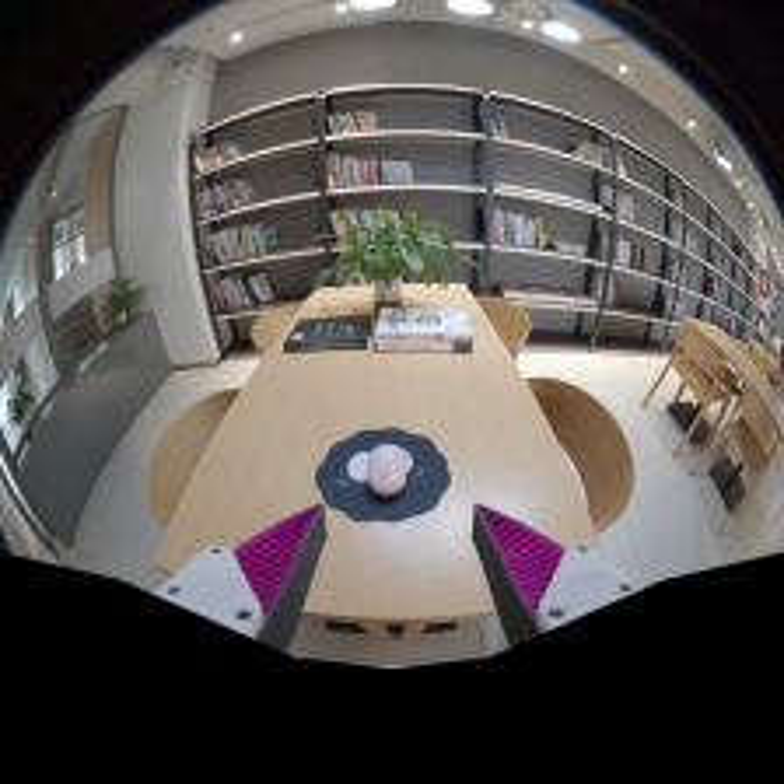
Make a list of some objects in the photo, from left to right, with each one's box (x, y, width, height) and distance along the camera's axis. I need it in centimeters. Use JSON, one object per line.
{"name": "wooden chair", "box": [147, 388, 91, 137], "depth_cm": 62.0}
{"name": "wooden table", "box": [158, 284, 440, 353], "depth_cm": 62.8}
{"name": "wooden chair", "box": [252, 301, 49, 53], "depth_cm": 116.2}
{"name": "black book", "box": [284, 315, 87, 39], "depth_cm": 89.2}
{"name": "green potted plant", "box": [312, 206, 164, 102], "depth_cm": 84.3}
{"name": "black scalloped placemat", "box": [315, 427, 137, 95], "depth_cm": 47.9}
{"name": "pink computer mouse", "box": [368, 444, 38, 53], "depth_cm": 46.3}
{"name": "white book", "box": [374, 308, 98, 35], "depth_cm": 86.4}
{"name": "white book", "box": [392, 161, 21, 25], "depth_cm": 178.6}
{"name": "wooden chair", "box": [476, 298, 56, 59], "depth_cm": 117.2}
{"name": "wooden chair", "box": [528, 378, 106, 154], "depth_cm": 65.0}

